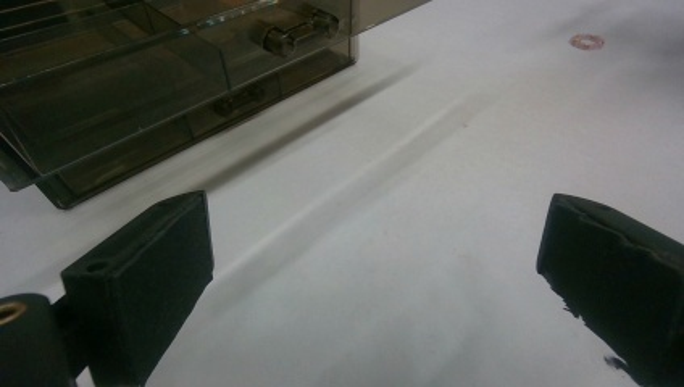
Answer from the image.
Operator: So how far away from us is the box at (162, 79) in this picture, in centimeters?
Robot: The box at (162, 79) sits about 13.0 centimeters away.
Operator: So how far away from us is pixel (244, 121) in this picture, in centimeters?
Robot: Pixel (244, 121) sits about 24.6 centimeters away.
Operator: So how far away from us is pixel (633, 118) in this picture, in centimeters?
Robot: Pixel (633, 118) sits about 23.9 centimeters away.
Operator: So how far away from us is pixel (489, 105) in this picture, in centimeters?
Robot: Pixel (489, 105) sits about 25.4 centimeters away.
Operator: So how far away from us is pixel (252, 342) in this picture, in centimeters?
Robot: Pixel (252, 342) sits about 14.2 centimeters away.
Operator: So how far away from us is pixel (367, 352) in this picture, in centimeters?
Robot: Pixel (367, 352) sits about 13.9 centimeters away.
